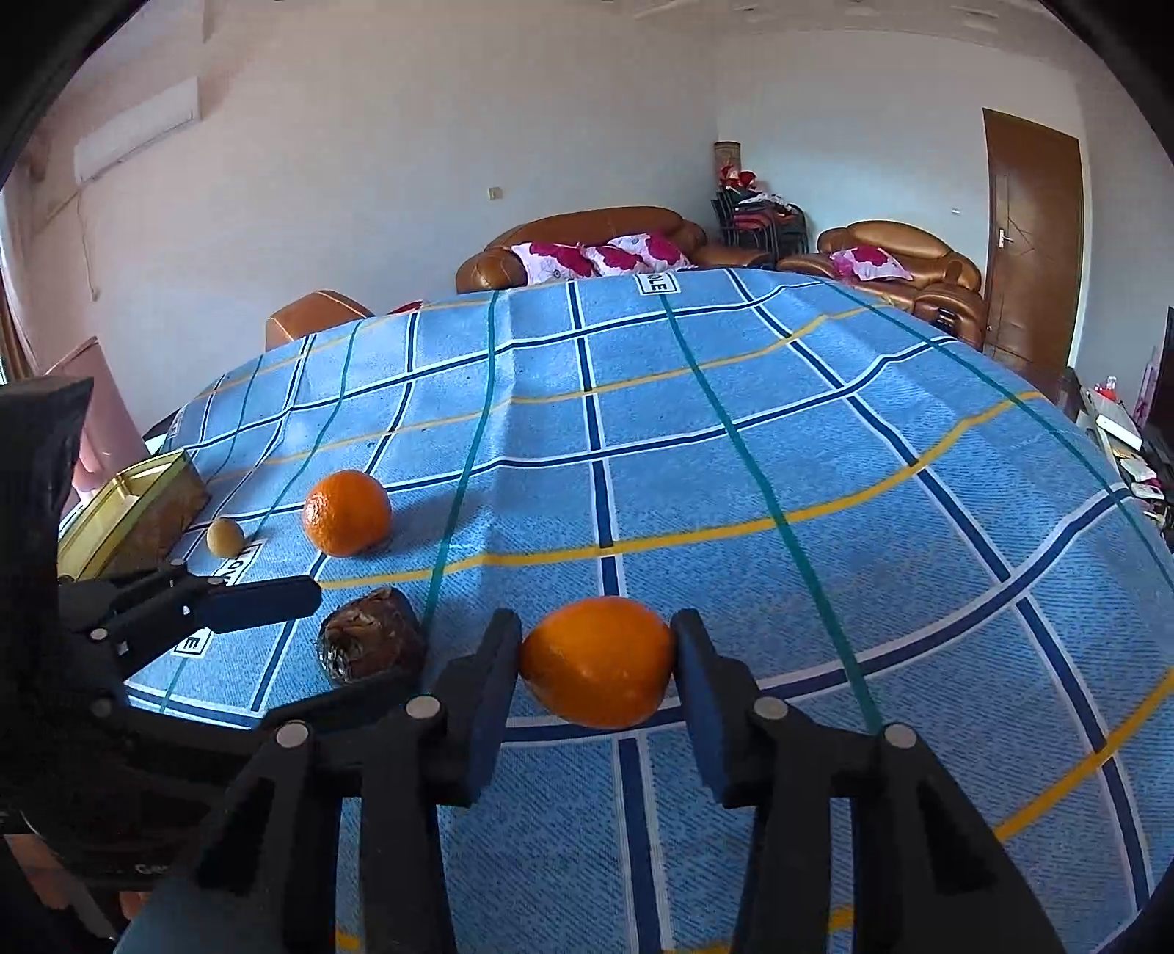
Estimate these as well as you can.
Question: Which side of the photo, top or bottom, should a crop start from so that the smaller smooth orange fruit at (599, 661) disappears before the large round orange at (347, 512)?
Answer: bottom

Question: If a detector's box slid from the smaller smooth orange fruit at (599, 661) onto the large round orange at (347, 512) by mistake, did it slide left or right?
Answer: left

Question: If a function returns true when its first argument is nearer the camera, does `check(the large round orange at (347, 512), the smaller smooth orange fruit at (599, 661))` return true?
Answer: no

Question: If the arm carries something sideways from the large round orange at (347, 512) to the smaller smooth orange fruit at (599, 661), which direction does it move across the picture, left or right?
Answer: right

